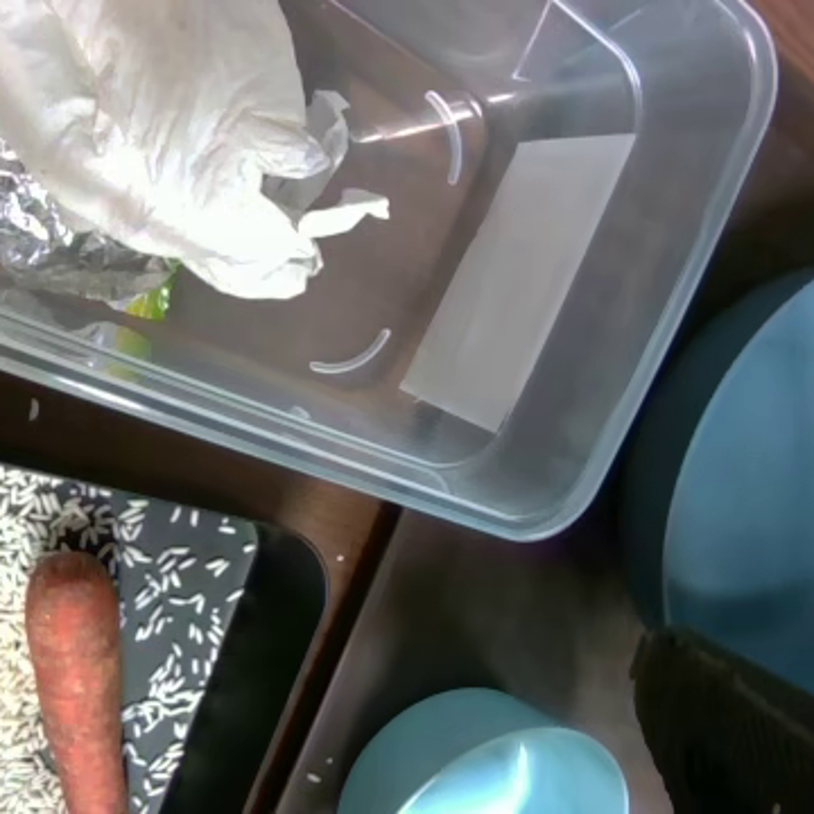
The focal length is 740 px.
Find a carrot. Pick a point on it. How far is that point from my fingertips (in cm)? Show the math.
Where the fingertips would meet: pixel (294, 668), depth: about 9.5 cm
Carrot: pixel (73, 602), depth: about 21.1 cm
Ahead = object depth - fingertip depth = 21.1 - 9.5 = 11.6 cm
Right of the fingertips: about -6.5 cm
Down from the fingertips: about 2.2 cm
Distance = sqrt(ahead^2 + right^2 + down^2) = sqrt(11.6^2 + (-6.5)^2 + 2.2^2) = 13.5 cm
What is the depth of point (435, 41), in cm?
23.1
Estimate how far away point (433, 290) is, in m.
0.260
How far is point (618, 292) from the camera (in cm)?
18.6
